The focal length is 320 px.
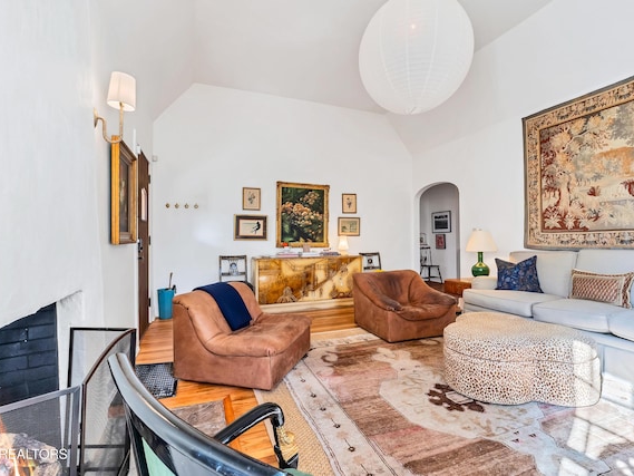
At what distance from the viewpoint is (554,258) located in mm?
3689

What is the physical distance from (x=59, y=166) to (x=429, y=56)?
2.42 metres

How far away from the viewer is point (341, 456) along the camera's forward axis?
1.66m

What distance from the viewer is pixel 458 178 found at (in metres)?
5.43

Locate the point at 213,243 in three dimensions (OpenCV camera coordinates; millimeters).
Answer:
(-1663, 90, 5213)

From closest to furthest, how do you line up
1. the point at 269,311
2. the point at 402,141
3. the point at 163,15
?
the point at 163,15 < the point at 269,311 < the point at 402,141

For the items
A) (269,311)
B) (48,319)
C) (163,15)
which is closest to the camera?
(48,319)

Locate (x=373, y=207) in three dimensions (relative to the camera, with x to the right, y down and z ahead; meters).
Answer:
(1.12, -0.59, 6.29)

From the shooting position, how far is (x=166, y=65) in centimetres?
369

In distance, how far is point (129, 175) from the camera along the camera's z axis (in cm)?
282

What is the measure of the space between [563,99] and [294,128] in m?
3.87

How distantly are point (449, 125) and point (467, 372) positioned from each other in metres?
4.33

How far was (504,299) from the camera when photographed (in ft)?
11.3

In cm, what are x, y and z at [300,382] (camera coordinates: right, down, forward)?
(-13, 112, 250)

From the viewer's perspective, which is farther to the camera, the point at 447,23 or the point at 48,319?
the point at 447,23

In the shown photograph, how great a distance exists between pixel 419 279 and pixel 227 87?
4227 mm

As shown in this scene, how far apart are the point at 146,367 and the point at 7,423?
7.43ft

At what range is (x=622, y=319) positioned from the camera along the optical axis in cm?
247

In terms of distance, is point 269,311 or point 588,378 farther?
point 269,311

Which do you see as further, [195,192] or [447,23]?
[195,192]

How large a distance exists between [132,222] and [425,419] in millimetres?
2739

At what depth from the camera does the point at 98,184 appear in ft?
6.61

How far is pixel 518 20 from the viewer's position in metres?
3.60
